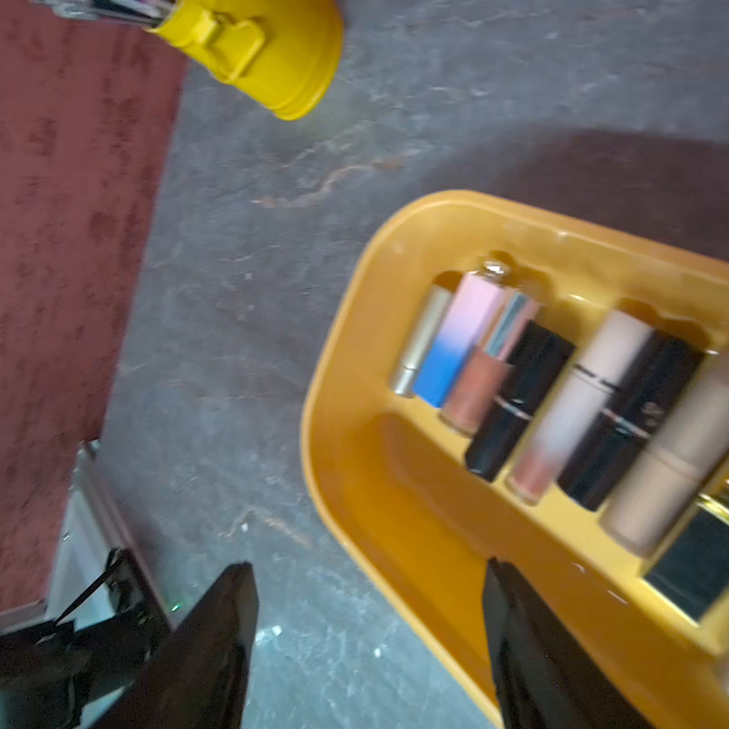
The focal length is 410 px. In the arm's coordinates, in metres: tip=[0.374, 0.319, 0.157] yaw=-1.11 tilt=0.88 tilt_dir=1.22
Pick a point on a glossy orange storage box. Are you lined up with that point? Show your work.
Glossy orange storage box: at (415, 517)
Going straight down, the gripper lands at: (540, 502)
Offset right in the picture ≈ -0.068 m
Offset up in the picture ≈ -0.016 m
Picture right, in the arm's axes = (cos(yaw), sin(yaw)) = (cos(-1.11), sin(-1.11)) = (0.445, -0.896)
Picture up, in the arm's axes = (-sin(yaw), cos(yaw)) = (0.896, 0.445)
Move = offset right × picture right + offset up × picture up = -0.068 × (0.445, -0.896) + (-0.016) × (0.896, 0.445) = (-0.045, 0.054) m
Target = tip + move = (0.374, 0.319) + (-0.045, 0.054) = (0.329, 0.373) m
Length of the move = √((-0.045)² + 0.054²) = 0.070 m
Lined up (within 0.02 m)? 0.070 ≥ 0.02, so no
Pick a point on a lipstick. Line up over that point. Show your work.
Lipstick: at (540, 355)
Going straight down, the gripper lands at: (540, 502)
Offset right in the picture ≈ 0.005 m
Offset up in the picture ≈ 0.064 m
Picture right, in the arm's axes = (cos(yaw), sin(yaw)) = (cos(-1.11), sin(-1.11)) = (0.445, -0.896)
Picture up, in the arm's axes = (-sin(yaw), cos(yaw)) = (0.896, 0.445)
Move = offset right × picture right + offset up × picture up = 0.005 × (0.445, -0.896) + 0.064 × (0.896, 0.445) = (0.060, 0.024) m
Target = tip + move = (0.374, 0.319) + (0.060, 0.024) = (0.434, 0.343) m
Length of the move = √(0.060² + 0.024²) = 0.065 m
Lined up already (within 0.02 m)? 0.065 ≥ 0.02, so no
